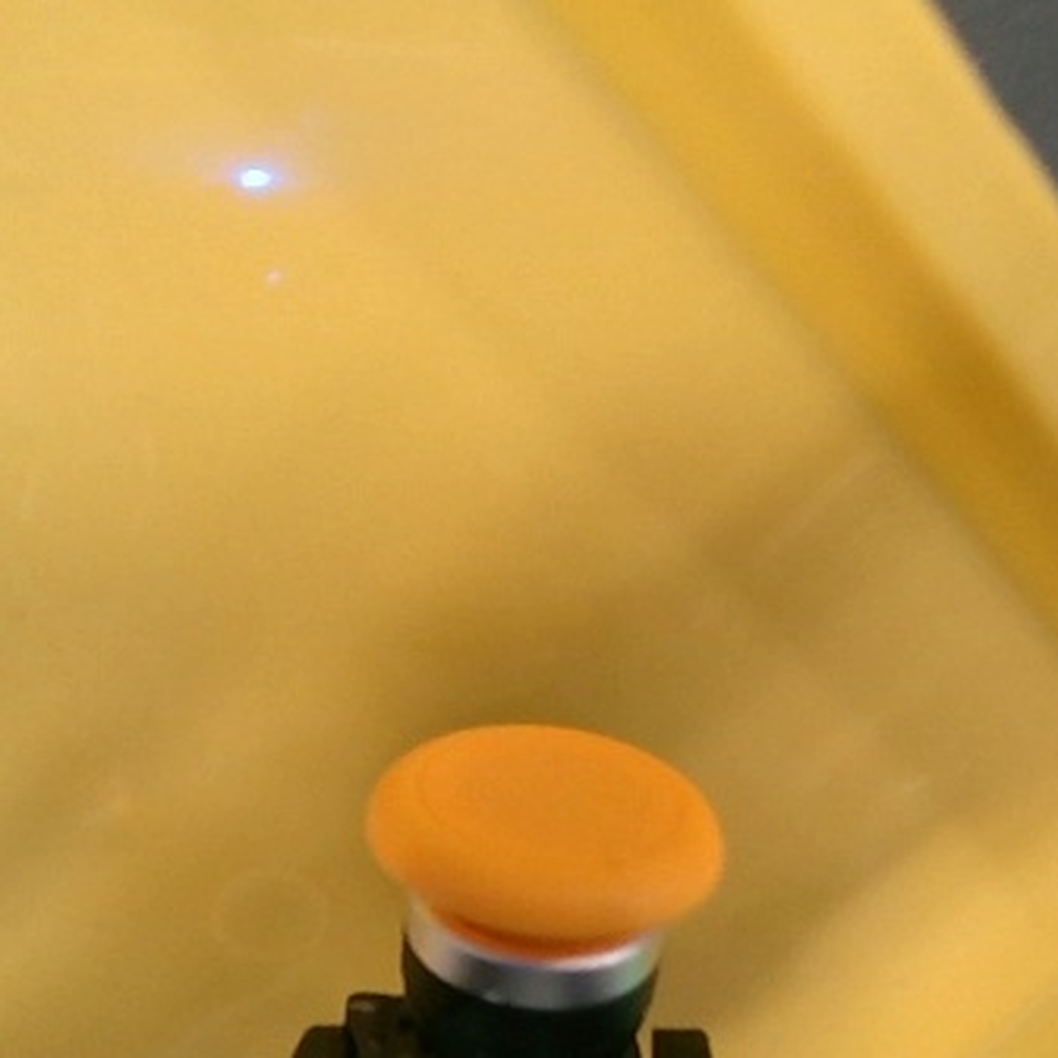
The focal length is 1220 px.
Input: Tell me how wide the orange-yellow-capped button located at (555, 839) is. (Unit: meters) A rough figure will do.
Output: Close to 0.04 m.
